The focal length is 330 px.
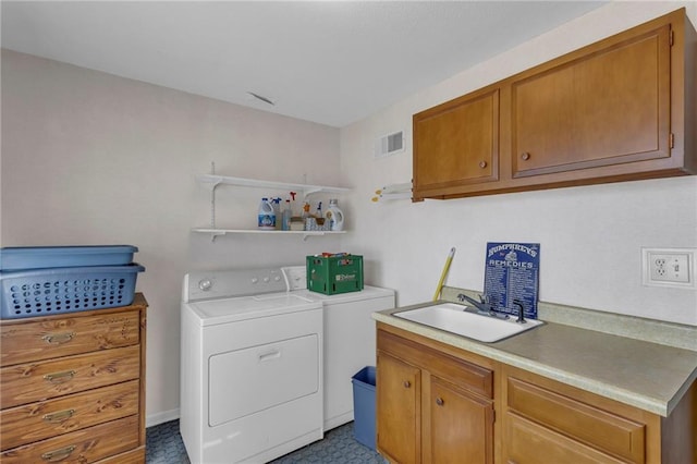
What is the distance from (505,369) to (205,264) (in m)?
2.13

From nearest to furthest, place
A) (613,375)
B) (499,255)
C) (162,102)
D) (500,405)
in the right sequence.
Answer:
(613,375) < (500,405) < (499,255) < (162,102)

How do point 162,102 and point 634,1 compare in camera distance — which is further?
point 162,102

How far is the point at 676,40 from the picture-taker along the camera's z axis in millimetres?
1133

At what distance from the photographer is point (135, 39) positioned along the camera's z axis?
1.81 meters

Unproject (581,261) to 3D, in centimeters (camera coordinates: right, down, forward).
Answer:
(114, 15, 161)

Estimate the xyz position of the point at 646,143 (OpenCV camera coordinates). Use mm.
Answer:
(1083, -323, 1195)

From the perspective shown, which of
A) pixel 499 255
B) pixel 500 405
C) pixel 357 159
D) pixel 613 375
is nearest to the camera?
pixel 613 375

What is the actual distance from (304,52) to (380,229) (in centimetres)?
145

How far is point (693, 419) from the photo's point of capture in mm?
1218

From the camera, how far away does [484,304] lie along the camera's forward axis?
1.86 m

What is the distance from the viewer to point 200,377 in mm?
1795

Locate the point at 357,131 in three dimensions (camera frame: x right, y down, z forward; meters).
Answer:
(0.09, -0.94, 3.07)

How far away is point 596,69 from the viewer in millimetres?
1326

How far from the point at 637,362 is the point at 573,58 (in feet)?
3.98

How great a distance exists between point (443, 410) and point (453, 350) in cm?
30

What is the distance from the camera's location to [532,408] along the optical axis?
1193 mm

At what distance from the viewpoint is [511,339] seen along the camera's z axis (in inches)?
55.9

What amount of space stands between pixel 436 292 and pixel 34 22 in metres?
2.71

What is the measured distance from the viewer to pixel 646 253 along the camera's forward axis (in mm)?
1414

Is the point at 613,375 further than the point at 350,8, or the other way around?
the point at 350,8

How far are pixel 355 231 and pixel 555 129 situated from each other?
1.91m

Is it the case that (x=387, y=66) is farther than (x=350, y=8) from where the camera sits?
Yes
